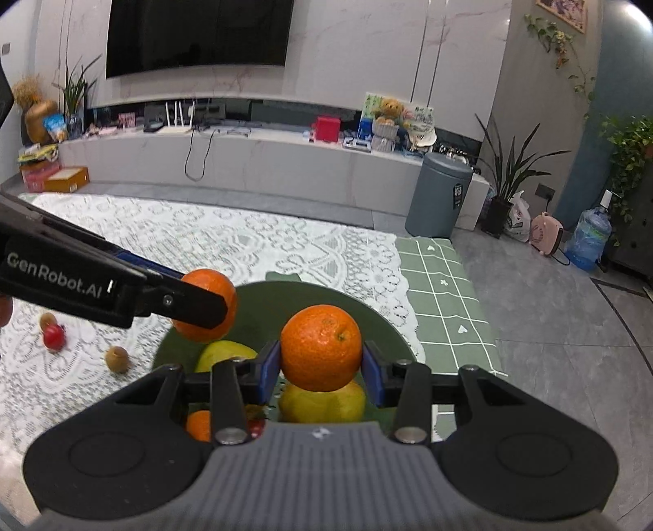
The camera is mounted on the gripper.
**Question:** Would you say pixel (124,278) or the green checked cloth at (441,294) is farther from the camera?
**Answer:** The green checked cloth at (441,294) is deeper.

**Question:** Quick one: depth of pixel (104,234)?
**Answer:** Pixel (104,234) sits about 441 millimeters away.

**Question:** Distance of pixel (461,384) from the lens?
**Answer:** Estimated at 81 millimeters.

